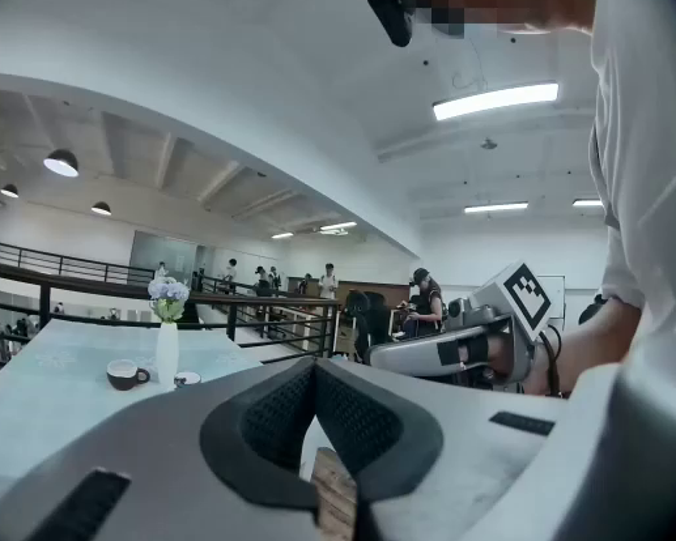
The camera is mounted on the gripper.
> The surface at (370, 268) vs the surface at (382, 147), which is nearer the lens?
the surface at (382, 147)
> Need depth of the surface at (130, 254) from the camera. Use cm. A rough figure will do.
Roughly 363 cm.
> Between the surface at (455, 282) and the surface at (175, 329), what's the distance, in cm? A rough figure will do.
~510 cm
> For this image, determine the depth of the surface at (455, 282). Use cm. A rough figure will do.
I'd say 440 cm.
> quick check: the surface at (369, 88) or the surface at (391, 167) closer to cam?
That would be the surface at (369, 88).
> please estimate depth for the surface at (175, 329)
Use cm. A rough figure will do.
I'd estimate 51 cm.
